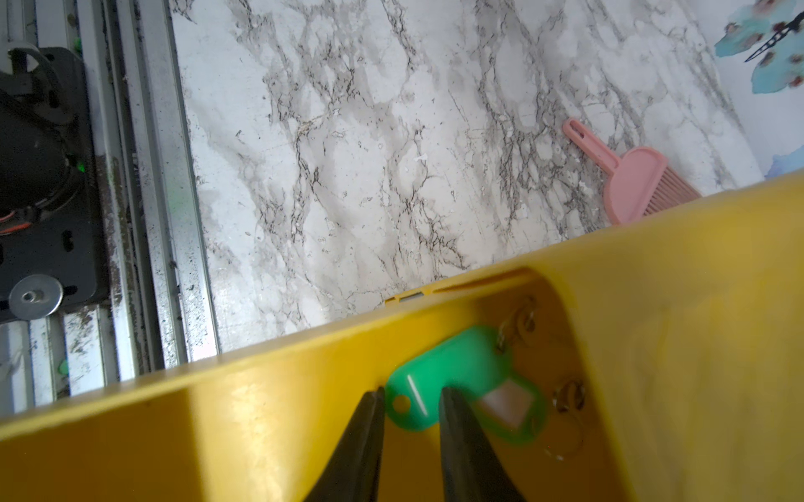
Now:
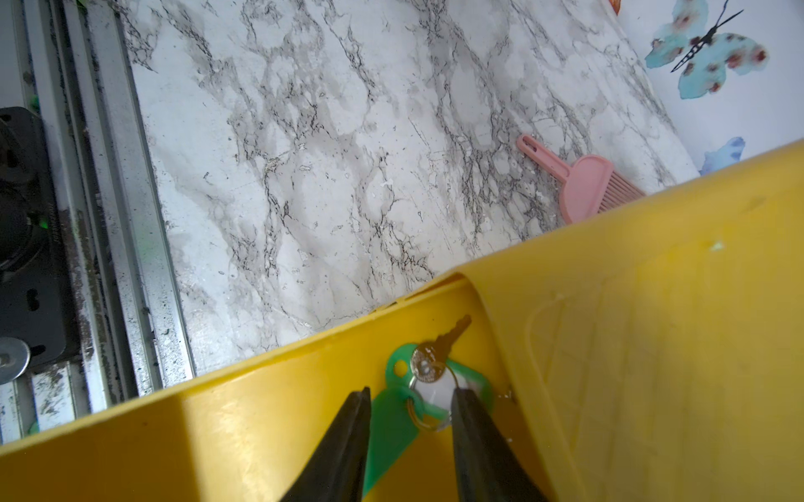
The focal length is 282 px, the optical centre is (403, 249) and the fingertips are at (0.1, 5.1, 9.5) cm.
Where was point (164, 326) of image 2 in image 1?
[190, 281]
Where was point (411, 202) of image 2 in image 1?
[444, 180]
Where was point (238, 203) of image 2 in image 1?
[268, 165]
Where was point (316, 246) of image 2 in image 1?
[344, 216]
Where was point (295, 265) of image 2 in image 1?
[322, 234]
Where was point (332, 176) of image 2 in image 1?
[365, 145]
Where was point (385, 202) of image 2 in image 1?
[417, 177]
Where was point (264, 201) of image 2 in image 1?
[294, 164]
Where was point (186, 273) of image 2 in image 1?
[213, 230]
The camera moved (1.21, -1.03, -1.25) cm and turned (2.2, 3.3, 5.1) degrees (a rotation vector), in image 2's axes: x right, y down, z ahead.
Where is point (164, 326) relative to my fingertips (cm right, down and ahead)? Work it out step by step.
Match in image 1: (190, 281)
Lens distortion: small, but non-square pixels can throw off triangulation
Depth by eye ≈ 24.6 cm
Right of the camera ≈ -21.0 cm
Down from the camera ≈ 6.3 cm
Offset = (right, down, depth) − fingertips = (-21.0, 6.3, 24.6) − (0.1, 5.1, 9.5) = (-21.1, 1.2, 15.1) cm
Between the fingers? no
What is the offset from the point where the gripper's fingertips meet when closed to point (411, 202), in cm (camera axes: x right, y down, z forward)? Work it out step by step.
Match in image 1: (444, 180)
Lens distortion: small, but non-square pixels can throw off triangulation
Depth by eye ≈ 30.7 cm
Right of the camera ≈ 0.8 cm
Down from the camera ≈ -4.8 cm
Offset = (right, down, depth) − fingertips = (0.8, -4.8, 30.7) − (0.1, 5.1, 9.5) = (0.7, -9.9, 21.2) cm
Between the fingers? no
